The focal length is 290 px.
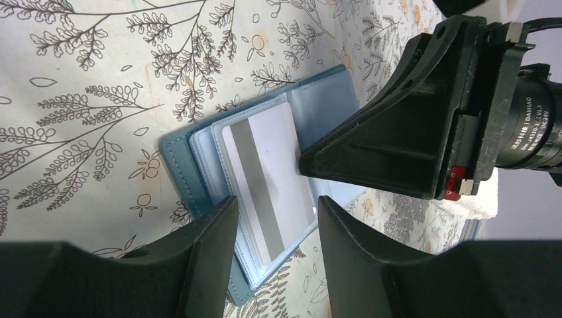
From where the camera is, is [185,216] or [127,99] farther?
[185,216]

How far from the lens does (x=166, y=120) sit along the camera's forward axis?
133 millimetres

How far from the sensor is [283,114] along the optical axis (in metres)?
0.18

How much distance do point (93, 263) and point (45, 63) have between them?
0.326 feet

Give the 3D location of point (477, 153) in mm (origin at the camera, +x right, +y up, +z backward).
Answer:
(106, 5, -154)

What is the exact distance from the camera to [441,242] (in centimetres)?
43.7

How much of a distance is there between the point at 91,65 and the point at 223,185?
77 millimetres

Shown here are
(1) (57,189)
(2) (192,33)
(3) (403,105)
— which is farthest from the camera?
(3) (403,105)

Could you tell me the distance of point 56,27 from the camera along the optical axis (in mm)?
103

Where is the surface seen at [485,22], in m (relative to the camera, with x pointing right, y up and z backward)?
(0.107, 0.074, -0.149)

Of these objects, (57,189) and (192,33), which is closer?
(57,189)

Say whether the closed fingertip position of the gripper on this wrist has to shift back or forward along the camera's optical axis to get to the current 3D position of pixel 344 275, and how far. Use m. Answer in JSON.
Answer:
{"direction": "back", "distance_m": 0.062}

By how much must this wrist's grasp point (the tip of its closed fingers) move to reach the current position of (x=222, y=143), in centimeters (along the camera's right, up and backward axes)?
(-2.9, 2.8, 0.2)

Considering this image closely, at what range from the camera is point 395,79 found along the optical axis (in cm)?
18.8

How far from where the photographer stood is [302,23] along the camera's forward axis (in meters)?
0.20

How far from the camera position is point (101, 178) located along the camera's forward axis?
0.379 ft

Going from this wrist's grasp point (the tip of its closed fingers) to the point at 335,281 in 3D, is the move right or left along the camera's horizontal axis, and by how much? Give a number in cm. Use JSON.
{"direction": "right", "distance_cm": 2.1}

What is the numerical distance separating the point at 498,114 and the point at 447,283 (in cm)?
14.6

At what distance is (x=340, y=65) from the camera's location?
0.23 m

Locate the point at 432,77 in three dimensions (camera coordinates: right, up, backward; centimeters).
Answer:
(8.4, 4.7, -15.8)

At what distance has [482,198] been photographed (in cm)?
40.1

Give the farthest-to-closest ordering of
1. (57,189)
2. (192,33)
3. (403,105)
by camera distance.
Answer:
(403,105), (192,33), (57,189)

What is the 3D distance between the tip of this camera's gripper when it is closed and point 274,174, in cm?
2.8

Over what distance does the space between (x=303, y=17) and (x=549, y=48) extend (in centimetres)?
43.4

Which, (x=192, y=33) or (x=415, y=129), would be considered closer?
(x=192, y=33)

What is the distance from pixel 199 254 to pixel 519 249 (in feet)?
0.23

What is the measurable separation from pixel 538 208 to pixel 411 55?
0.58m
